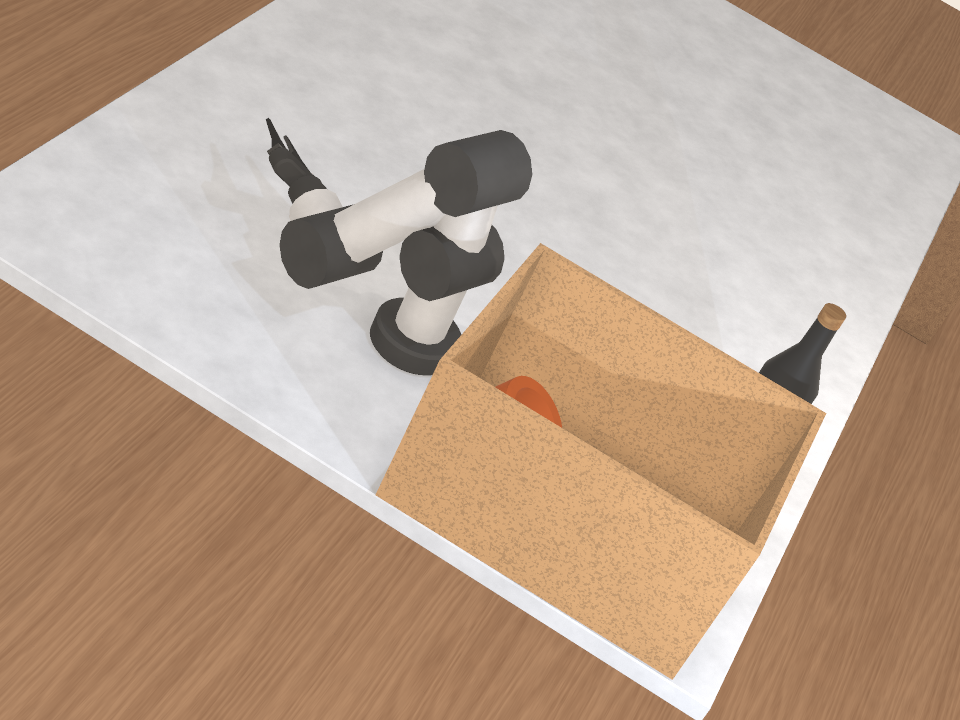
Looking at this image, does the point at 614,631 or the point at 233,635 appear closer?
the point at 614,631

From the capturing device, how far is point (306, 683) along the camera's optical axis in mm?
2954

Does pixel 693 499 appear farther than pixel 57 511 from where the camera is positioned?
No

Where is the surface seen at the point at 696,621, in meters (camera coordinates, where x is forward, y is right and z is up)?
(1.928, 0.239, -0.288)

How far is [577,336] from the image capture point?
7.100 ft

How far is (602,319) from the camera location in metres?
2.14

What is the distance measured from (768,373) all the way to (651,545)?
1.173 ft

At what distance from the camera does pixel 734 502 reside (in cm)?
219.1

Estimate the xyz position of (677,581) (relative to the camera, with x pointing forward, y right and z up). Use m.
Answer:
(1.912, 0.216, -0.242)

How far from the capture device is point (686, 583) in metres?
1.91

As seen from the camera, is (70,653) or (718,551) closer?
(718,551)

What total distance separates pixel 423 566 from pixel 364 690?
1.098 feet

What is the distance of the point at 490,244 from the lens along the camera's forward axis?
2148 millimetres

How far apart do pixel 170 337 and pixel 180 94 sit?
519 mm

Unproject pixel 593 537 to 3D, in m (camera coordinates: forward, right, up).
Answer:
(1.929, 0.125, -0.196)

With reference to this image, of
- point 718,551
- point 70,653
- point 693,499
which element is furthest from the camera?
point 70,653

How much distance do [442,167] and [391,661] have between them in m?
1.25

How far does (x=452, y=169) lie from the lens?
2.06m

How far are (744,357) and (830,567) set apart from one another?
4.286ft

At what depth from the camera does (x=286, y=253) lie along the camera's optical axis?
2181 mm

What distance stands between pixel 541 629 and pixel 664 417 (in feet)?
3.82

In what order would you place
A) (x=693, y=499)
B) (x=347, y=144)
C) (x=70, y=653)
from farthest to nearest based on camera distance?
(x=70, y=653)
(x=347, y=144)
(x=693, y=499)

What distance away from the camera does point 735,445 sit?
2149mm
